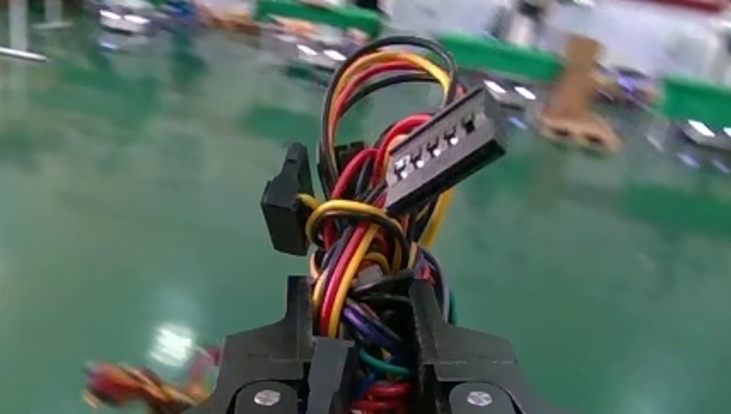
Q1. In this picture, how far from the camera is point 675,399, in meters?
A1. approx. 2.475 m

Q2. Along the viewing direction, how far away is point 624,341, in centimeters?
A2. approx. 277.9 cm

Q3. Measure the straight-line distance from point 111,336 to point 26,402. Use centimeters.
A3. approx. 39.4 cm

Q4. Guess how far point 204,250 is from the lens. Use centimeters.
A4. approx. 292.5 cm

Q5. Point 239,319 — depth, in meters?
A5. approx. 2.500 m

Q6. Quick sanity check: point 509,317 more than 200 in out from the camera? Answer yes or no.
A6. no

